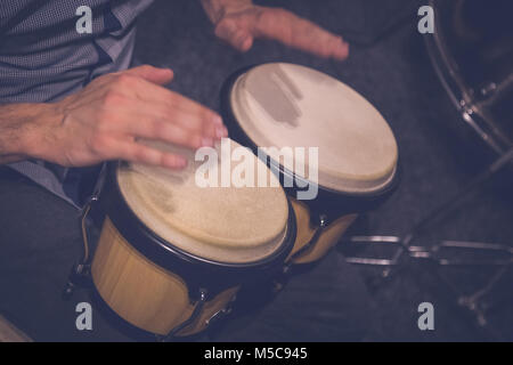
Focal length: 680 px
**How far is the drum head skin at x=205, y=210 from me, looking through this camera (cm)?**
approximately 68.8cm

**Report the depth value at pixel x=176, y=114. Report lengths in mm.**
approximately 686mm

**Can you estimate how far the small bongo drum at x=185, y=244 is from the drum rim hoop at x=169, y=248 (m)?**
approximately 0.017m

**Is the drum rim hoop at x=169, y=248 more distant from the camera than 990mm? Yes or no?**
no

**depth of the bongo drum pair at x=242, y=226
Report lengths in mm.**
approximately 693mm

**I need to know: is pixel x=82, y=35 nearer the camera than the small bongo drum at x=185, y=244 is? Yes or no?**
no

